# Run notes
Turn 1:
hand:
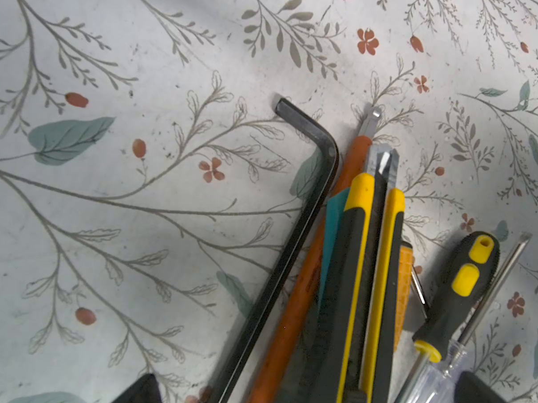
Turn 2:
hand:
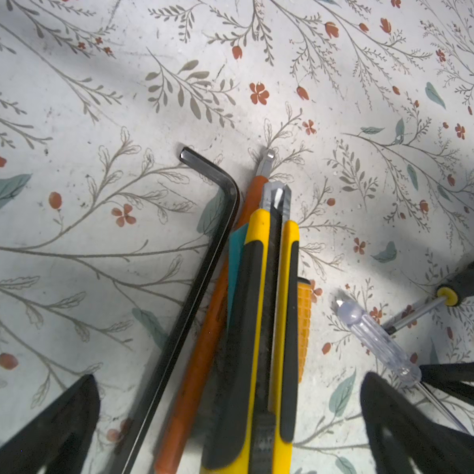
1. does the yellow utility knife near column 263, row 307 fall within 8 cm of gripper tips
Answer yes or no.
yes
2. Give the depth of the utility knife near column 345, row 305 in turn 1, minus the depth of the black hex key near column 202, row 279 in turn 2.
-2.6 cm
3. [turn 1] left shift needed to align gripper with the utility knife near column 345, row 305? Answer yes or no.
no
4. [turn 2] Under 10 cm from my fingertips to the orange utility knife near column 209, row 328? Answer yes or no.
yes
